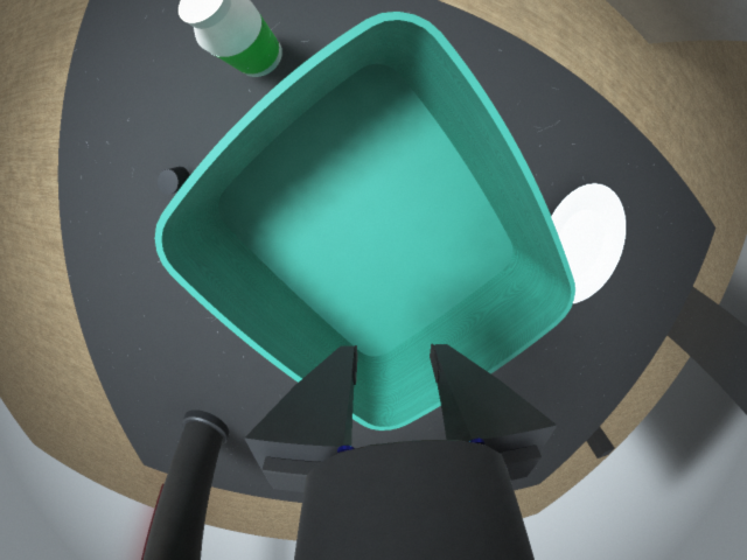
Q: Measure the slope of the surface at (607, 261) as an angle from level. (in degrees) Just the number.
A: 19
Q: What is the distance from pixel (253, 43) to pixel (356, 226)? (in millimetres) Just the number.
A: 203
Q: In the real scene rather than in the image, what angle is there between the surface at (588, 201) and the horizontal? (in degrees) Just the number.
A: 20
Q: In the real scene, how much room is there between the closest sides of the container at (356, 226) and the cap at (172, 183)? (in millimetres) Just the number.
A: 37
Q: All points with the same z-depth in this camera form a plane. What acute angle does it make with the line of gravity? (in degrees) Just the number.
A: 63
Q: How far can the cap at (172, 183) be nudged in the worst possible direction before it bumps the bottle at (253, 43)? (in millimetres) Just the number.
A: 117
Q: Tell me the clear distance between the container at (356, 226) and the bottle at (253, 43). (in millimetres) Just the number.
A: 52
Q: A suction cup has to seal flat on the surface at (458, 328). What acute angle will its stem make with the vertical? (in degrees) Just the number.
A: 90
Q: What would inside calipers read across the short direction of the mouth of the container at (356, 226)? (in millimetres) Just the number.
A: 237
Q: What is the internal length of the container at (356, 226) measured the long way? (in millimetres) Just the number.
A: 282
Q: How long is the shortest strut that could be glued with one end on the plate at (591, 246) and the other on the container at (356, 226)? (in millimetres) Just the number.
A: 28
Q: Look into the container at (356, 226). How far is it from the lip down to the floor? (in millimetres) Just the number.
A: 116
